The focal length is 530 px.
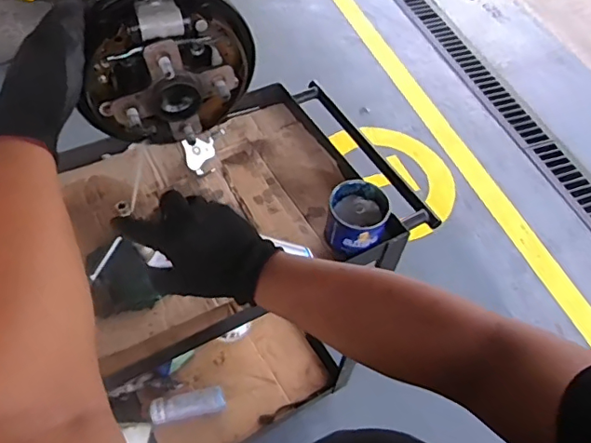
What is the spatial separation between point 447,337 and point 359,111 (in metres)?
2.010

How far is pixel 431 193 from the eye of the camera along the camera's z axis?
2078 millimetres

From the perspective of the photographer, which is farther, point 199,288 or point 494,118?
point 494,118

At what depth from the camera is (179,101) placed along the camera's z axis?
0.575 meters

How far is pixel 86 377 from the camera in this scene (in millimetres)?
346

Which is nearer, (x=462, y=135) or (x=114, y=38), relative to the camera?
(x=114, y=38)

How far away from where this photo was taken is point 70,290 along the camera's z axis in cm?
36.6

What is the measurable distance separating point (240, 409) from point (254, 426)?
6.3cm

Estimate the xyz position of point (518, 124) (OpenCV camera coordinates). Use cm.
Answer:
(101.5, -44.2, 238.9)

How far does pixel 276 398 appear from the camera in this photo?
1518 mm

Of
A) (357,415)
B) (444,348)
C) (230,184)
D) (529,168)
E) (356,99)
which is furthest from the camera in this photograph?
(356,99)

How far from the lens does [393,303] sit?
0.484 meters

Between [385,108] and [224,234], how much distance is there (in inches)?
77.98

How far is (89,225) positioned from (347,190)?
45.3cm

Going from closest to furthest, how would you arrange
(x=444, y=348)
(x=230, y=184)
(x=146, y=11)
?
(x=444, y=348) → (x=146, y=11) → (x=230, y=184)

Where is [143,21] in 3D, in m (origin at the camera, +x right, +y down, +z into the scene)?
(-0.151, -0.199, 0.523)

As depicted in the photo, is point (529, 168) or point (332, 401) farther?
point (529, 168)

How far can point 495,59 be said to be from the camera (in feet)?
8.597

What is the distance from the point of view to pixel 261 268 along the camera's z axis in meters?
0.516

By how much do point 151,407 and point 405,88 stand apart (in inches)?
69.36

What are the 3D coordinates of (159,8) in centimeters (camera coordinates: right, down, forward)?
(-13.7, -21.4, 53.0)

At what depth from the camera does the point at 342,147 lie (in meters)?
1.137

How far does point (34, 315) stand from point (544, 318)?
177.7 centimetres
